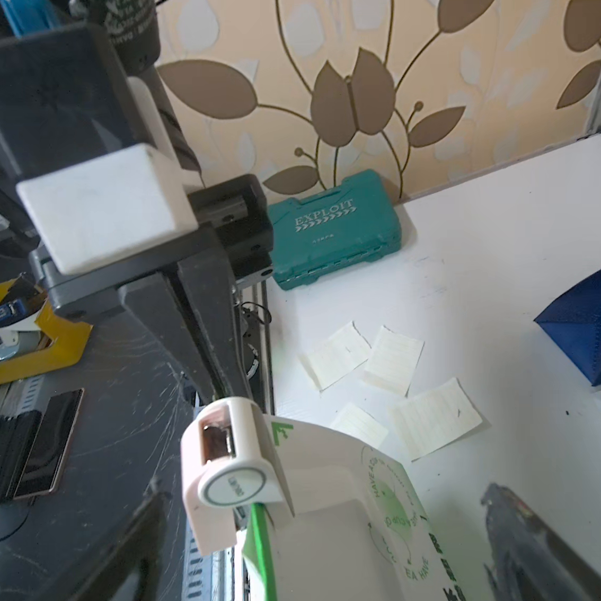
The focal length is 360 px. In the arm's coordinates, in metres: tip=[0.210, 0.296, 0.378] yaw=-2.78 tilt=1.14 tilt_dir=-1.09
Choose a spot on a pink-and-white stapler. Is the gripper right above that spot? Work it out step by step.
Pink-and-white stapler: at (232, 478)
Spot straight below the gripper: (408, 584)
Error right in the picture ≈ -0.039 m
Error up in the picture ≈ 0.016 m
Picture right, in the arm's axes = (cos(yaw), sin(yaw)) = (cos(-2.78), sin(-2.78)) = (-0.935, -0.354)
Picture up, in the arm's axes = (-sin(yaw), cos(yaw)) = (0.354, -0.935)
Move = error right * picture right + error up * picture up = -0.039 * (-0.935, -0.354) + 0.016 * (0.354, -0.935) = (0.042, -0.001) m
Goal = tip + move = (0.210, 0.296) + (0.042, -0.001) = (0.252, 0.295) m
Distance to move = sqrt(0.042^2 + (-0.001)^2) = 0.042 m
Lined up (within 0.02 m)? 0.042 >= 0.02, so no
